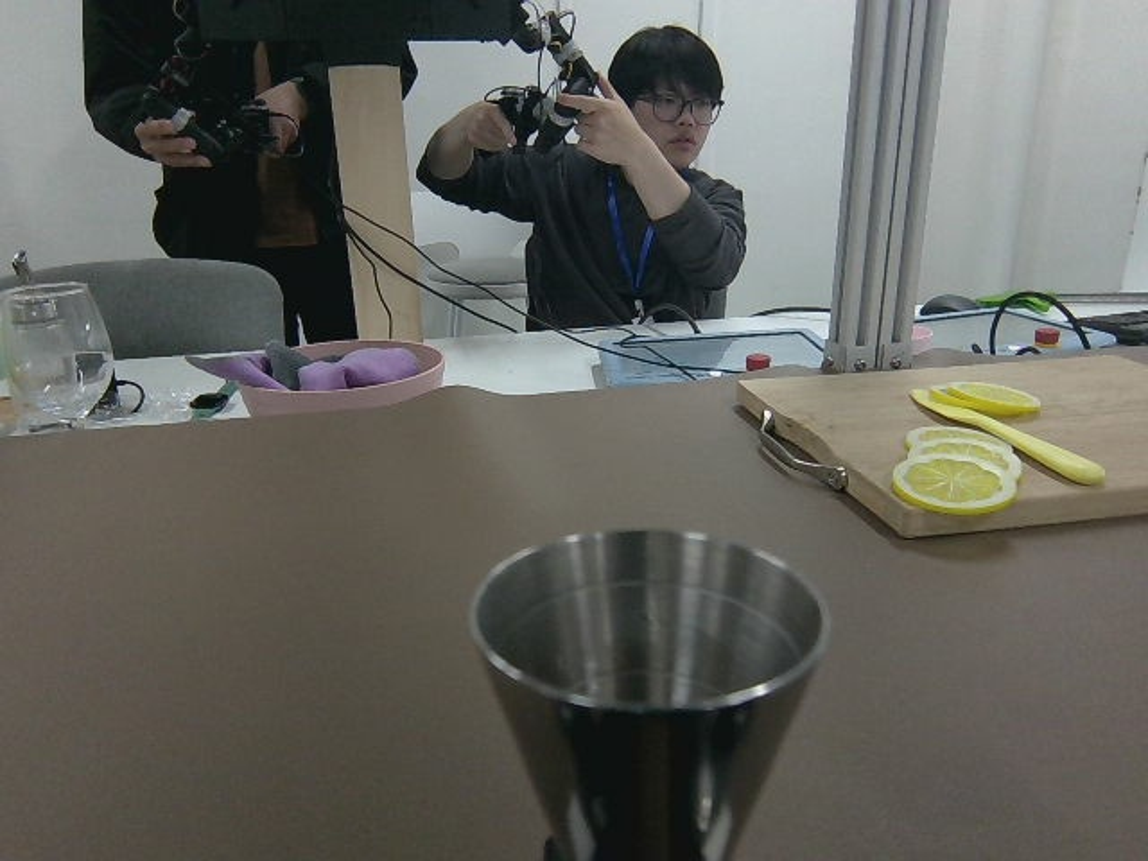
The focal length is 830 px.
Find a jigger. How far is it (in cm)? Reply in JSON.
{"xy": [652, 655], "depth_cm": 18.9}
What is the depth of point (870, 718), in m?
0.294
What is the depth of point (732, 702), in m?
0.132
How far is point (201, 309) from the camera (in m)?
1.272
